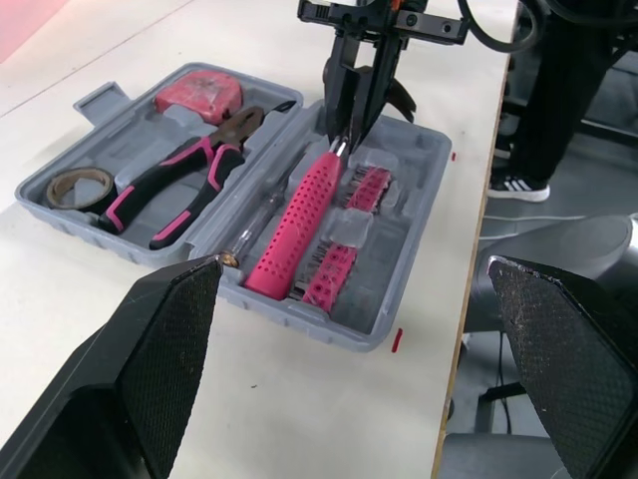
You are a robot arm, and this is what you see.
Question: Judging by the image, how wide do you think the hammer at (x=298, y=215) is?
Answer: 2.3 cm

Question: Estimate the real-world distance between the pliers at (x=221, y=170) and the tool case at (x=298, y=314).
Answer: 12.6 cm

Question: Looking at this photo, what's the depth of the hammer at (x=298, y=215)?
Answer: 24.4 cm

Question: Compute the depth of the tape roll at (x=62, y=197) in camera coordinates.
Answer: 25.5 cm

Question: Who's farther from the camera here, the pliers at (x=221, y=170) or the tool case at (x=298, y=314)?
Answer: the pliers

